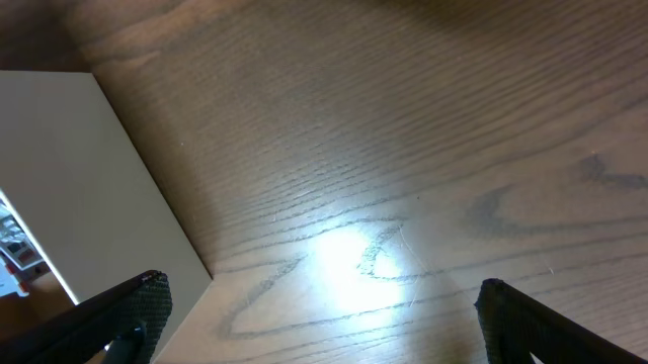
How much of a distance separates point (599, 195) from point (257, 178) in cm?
23.9

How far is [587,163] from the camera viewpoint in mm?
217

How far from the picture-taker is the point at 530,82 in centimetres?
20.7

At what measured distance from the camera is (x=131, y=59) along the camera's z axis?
0.232m

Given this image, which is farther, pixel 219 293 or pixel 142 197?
pixel 219 293

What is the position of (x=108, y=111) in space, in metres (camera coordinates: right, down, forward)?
(-0.155, -0.050, 0.238)

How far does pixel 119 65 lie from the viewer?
9.22 inches

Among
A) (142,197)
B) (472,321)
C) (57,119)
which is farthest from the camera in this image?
(472,321)

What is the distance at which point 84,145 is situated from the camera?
0.206 meters

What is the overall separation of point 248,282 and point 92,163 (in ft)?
0.476

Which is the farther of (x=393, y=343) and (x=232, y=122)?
(x=393, y=343)

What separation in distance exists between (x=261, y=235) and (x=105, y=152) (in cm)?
12.4

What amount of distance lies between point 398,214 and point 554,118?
0.119 m

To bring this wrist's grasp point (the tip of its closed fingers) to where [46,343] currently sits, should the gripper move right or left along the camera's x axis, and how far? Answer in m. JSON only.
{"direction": "left", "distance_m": 0.051}

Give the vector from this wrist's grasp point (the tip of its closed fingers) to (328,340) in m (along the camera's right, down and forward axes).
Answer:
(0.007, 0.103, 0.188)

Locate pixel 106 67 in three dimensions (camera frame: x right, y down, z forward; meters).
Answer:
(-0.155, -0.082, 0.236)

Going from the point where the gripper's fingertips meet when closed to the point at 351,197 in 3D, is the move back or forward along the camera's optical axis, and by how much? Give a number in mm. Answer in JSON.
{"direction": "forward", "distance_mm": 148}

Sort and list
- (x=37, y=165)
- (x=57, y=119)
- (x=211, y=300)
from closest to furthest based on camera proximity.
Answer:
(x=37, y=165), (x=57, y=119), (x=211, y=300)

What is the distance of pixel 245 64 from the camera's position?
0.224 m

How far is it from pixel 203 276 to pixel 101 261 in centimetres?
9.2

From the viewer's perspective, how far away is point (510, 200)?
0.230m

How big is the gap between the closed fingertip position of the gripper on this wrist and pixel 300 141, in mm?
155

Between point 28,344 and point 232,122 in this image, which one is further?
point 232,122

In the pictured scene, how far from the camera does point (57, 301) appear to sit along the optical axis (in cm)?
29.7

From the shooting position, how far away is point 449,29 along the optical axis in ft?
0.669

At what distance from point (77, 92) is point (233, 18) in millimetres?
116

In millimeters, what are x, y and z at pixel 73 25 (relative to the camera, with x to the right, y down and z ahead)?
(-175, -110, 230)
